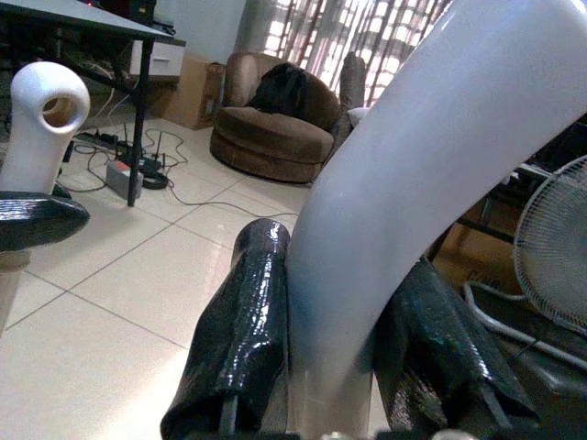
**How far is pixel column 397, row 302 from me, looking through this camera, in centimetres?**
about 6.3 centimetres

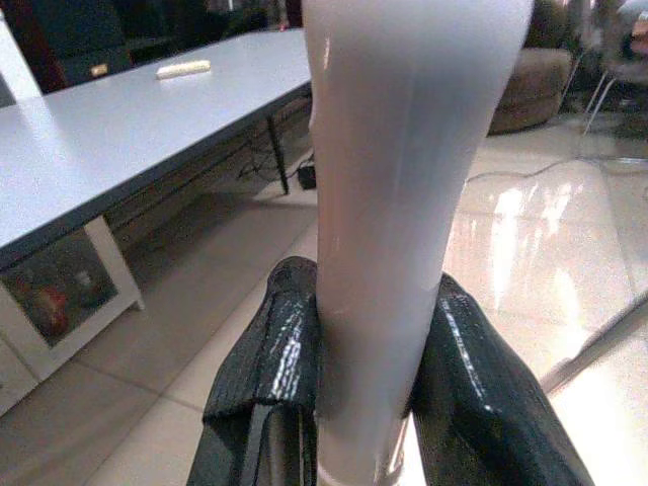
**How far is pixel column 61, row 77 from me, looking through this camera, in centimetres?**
about 101.0 centimetres

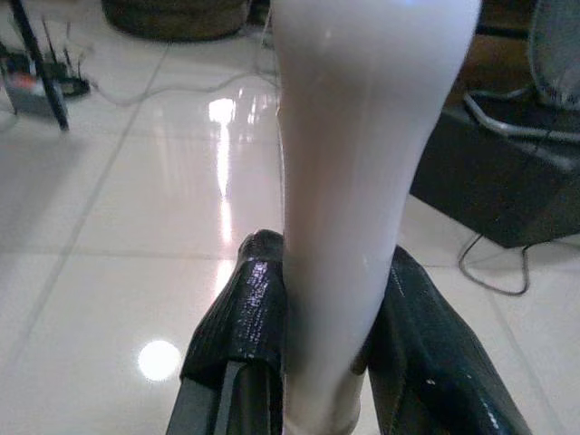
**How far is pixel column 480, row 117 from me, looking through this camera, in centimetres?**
about 91.7 centimetres

